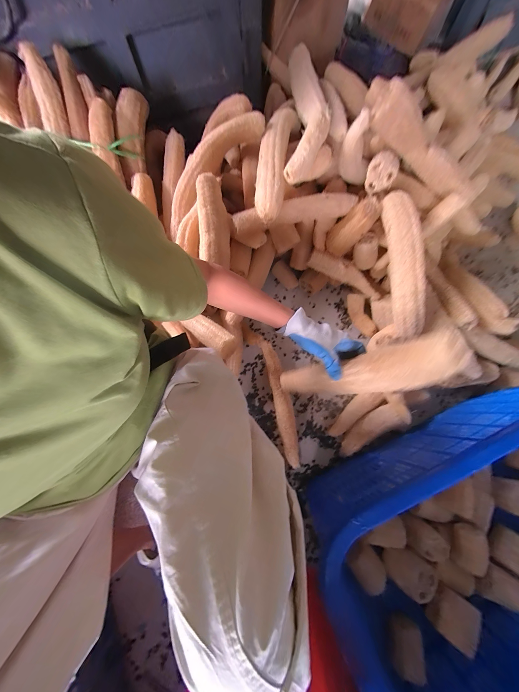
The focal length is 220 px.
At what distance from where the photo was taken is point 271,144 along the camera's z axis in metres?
0.565

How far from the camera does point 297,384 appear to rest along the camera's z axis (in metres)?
0.513

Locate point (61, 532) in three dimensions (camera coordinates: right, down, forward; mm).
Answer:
(-281, 265, 312)

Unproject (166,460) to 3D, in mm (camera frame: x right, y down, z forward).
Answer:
(-117, 144, 275)

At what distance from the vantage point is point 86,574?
34.0 cm

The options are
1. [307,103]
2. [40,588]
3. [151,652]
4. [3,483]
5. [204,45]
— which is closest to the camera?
[3,483]

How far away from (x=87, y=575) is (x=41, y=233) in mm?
492

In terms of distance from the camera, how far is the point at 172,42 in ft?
2.583

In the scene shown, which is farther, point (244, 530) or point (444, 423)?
point (444, 423)

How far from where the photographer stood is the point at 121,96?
2.213ft

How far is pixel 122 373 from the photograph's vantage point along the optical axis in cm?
20.1

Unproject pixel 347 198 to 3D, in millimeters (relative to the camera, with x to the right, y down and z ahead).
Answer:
(263, -443, 659)

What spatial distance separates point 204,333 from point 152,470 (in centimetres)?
35.6

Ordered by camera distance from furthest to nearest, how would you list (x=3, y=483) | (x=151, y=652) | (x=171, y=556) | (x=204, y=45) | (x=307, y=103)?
(x=204, y=45), (x=307, y=103), (x=151, y=652), (x=171, y=556), (x=3, y=483)

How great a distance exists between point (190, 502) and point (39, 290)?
0.816ft

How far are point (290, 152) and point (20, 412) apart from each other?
88.4 centimetres

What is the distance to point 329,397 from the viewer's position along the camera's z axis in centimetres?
76.9

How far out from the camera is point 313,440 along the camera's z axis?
2.401ft

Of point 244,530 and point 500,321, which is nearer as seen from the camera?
point 244,530

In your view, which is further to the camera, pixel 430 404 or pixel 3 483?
pixel 430 404

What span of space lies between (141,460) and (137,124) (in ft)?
3.279

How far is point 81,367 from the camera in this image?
0.604 ft

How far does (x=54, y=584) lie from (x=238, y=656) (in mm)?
314
